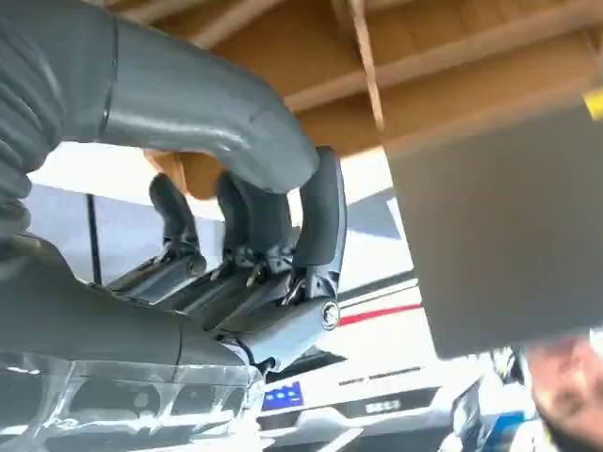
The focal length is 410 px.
In this image, the depth of the spot at pixel (551,254) is roughly 24.2 centimeters.
The spot at pixel (567,55) has a depth from the camera of 17.7 centimeters.
Measured in 3D, the distance from the spot at pixel (443,177) to the spot at pixel (550,254) is 9.0 centimeters.
distance from the spot at pixel (567,55) to the spot at pixel (567,267) is roughly 12.2 centimeters
The front-to-back separation from the spot at pixel (550,254) back to the spot at pixel (443,177) is 5.5 centimeters.
From the lens, the spot at pixel (362,185) is about 59.5 centimeters away.
